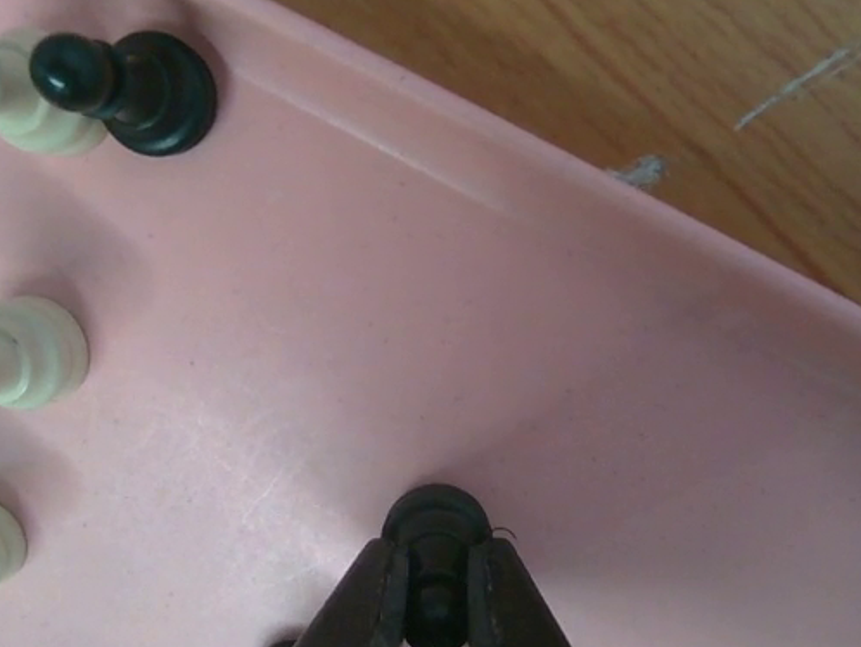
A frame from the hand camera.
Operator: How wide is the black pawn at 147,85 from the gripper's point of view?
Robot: Roughly 2.1 cm
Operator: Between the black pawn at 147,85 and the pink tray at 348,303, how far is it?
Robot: Roughly 3.7 cm
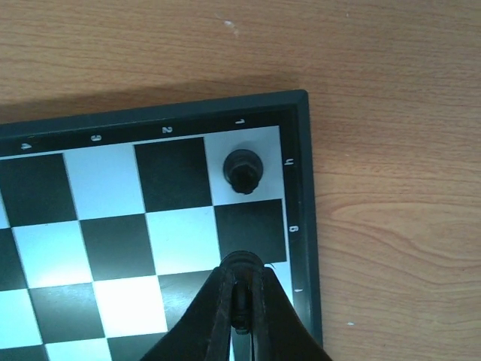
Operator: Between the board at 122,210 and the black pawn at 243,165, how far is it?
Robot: Roughly 6.0 cm
